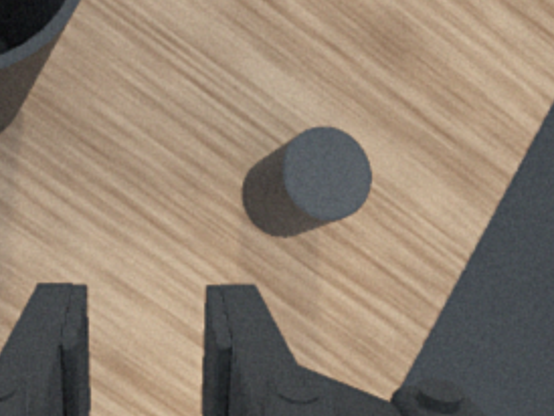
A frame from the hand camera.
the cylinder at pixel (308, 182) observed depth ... 251 mm.
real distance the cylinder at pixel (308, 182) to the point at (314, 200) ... 6 mm.
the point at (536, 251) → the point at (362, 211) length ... 1215 mm.
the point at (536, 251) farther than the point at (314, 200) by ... 1187 mm.
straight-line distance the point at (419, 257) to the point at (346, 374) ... 58 mm.
